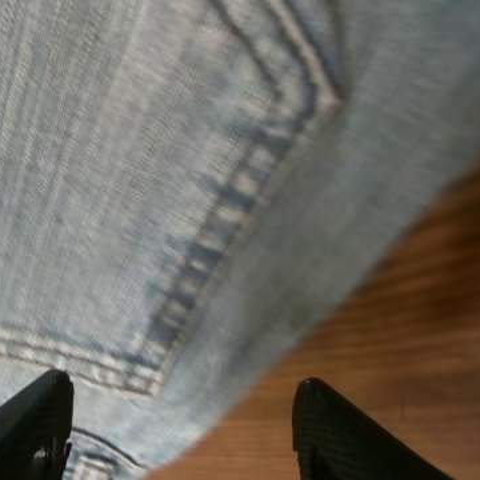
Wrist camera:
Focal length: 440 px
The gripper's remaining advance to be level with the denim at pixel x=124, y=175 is 57 mm.
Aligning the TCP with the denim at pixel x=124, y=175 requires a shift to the left.
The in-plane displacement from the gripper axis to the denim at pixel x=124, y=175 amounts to 18 mm left and 32 mm up.
